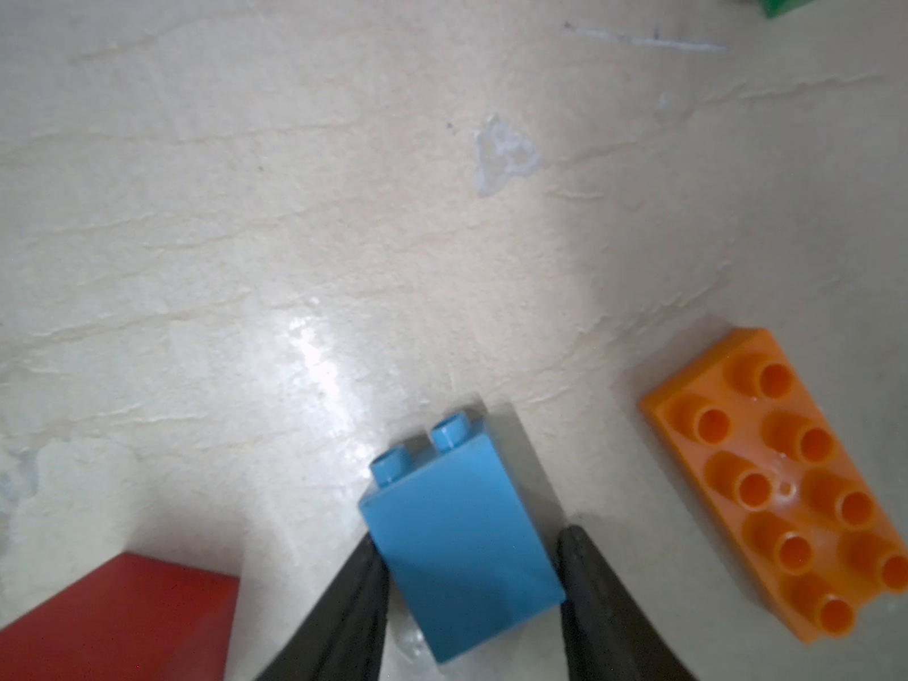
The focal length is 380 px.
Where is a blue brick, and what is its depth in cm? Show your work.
Location: (445, 514)
Edge pixels: (389, 568), (521, 502)
Size in the image = sqrt((521 - 389)^2 + (568 - 502)^2) = 148 px
True size: about 3.2 cm
Distance = focal length * true size / size in the image = 380 * 3.2 / 148 = 8.2 cm
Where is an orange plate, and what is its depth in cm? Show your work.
Location: (740, 421)
Edge pixels: (724, 525), (842, 448)
Size in the image = sqrt((842 - 724)^2 + (525 - 448)^2) = 141 px
True size: about 3.1 cm
Distance = focal length * true size / size in the image = 380 * 3.1 / 141 = 8.4 cm
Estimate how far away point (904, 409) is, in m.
0.098
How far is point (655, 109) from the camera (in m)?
0.095
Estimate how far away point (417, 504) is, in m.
0.083
